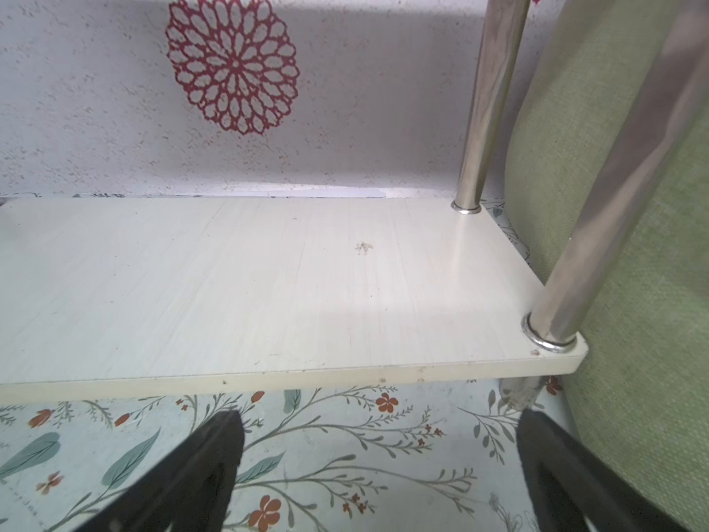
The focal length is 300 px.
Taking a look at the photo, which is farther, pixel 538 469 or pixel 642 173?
pixel 642 173

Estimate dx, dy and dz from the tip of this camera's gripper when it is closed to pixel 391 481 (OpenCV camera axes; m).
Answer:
(0.014, 0.071, 0.082)

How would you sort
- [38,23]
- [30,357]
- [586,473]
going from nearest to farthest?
1. [586,473]
2. [30,357]
3. [38,23]

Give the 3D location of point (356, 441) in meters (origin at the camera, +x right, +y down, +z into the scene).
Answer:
(0.003, 0.106, 0.196)

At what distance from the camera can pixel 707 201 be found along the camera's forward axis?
107mm

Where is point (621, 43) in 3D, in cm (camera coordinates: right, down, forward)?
(16.0, -12.4, 16.2)

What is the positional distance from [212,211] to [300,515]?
245 mm

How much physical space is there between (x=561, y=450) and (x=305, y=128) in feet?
1.57

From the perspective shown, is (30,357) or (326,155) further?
(326,155)

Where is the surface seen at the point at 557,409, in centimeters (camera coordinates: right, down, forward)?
(14.8, 9.7, 20.5)

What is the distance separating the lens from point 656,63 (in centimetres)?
9.9

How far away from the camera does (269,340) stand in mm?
177

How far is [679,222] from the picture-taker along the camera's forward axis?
117 millimetres

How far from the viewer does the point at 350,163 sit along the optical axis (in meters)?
0.49

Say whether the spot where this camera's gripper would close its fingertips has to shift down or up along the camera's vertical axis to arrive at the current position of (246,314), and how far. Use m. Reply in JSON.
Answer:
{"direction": "up", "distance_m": 0.021}

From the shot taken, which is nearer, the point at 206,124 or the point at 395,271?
the point at 395,271

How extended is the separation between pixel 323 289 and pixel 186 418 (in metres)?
0.12

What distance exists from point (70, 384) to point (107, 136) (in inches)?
17.91

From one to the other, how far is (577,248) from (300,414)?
0.636ft

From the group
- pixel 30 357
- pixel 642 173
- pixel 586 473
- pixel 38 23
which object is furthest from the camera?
pixel 38 23

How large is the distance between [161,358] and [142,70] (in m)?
0.43

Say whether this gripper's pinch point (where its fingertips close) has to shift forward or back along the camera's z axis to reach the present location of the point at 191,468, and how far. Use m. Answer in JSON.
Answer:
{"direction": "back", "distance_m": 0.020}

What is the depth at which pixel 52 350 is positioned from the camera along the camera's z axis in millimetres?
175

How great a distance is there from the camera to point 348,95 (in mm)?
437

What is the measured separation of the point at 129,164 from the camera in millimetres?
499

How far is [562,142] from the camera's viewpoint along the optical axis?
0.21 metres

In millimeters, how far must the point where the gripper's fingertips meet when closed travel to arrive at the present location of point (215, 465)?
48
